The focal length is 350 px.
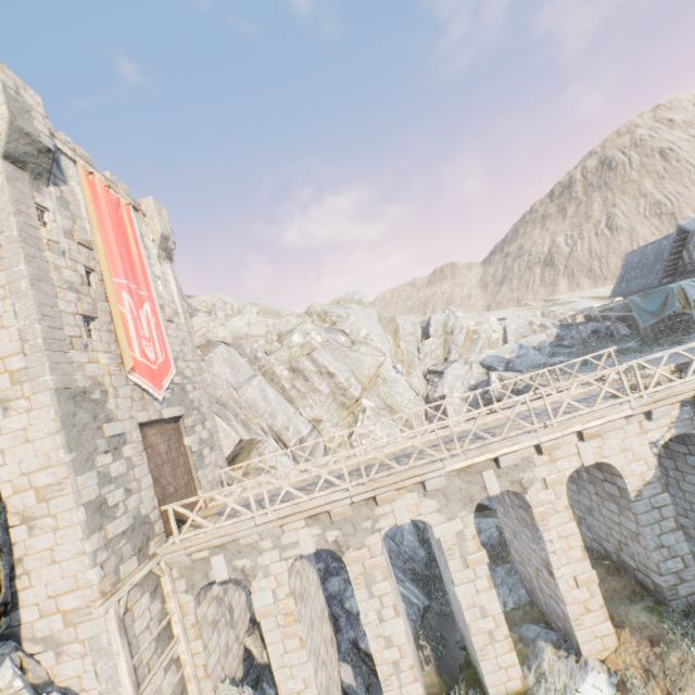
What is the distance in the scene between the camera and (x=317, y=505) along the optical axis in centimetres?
1057

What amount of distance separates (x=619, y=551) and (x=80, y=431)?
17549 mm

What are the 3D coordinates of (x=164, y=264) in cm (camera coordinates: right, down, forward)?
(-915, -415, 1738)

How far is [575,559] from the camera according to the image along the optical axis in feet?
34.8

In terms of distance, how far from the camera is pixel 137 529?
10.2 meters

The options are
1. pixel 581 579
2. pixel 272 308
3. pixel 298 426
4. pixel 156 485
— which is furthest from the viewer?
pixel 272 308

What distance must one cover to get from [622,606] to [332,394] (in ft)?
63.2

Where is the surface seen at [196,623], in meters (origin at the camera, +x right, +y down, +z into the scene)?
(-4.63, 8.45, 10.62)

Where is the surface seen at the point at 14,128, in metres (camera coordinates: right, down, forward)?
(-9.22, -6.06, 9.62)

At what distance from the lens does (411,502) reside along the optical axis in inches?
426

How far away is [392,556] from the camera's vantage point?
61.9ft

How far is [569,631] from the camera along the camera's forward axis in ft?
35.5

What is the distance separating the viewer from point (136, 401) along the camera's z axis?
11.9 meters

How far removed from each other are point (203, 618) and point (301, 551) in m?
3.91

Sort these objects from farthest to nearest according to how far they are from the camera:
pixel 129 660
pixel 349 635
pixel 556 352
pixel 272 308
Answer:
pixel 272 308 → pixel 556 352 → pixel 349 635 → pixel 129 660

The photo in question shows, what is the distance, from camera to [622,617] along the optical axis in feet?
36.0

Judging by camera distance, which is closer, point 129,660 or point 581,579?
point 129,660

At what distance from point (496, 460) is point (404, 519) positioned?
11.2ft

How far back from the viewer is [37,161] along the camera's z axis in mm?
10375

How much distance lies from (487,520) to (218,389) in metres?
17.8

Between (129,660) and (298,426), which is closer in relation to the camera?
(129,660)

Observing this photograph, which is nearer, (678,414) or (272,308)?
(678,414)

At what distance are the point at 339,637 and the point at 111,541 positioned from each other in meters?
10.3
